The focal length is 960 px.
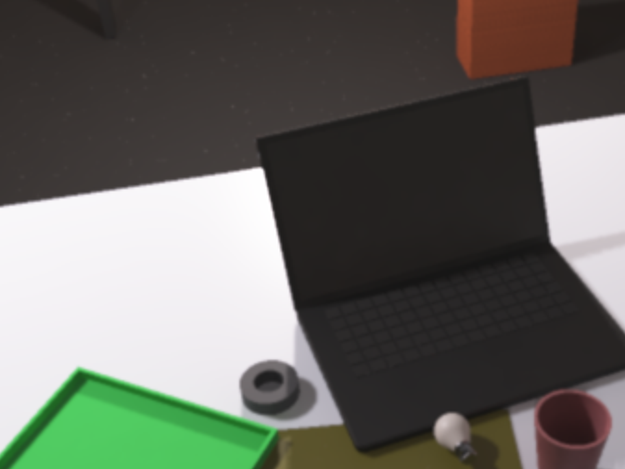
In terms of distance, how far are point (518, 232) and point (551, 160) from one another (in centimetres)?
21.0

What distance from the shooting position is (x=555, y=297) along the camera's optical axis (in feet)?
3.483

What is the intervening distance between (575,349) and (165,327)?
1.501 ft

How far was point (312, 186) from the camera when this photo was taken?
3.484 ft

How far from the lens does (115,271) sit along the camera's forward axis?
3.893ft

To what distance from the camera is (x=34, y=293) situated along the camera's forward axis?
1.166m

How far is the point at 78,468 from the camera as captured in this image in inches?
37.22

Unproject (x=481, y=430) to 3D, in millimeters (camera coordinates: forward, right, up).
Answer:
(938, 168, -196)

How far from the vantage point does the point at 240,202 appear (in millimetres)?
1277

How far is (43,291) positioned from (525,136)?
1.966ft

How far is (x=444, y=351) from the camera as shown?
1.012 m

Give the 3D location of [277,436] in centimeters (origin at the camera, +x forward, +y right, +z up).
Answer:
(94.9, -3.5, -20.1)

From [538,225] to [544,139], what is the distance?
24.2cm

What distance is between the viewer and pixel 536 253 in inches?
44.35
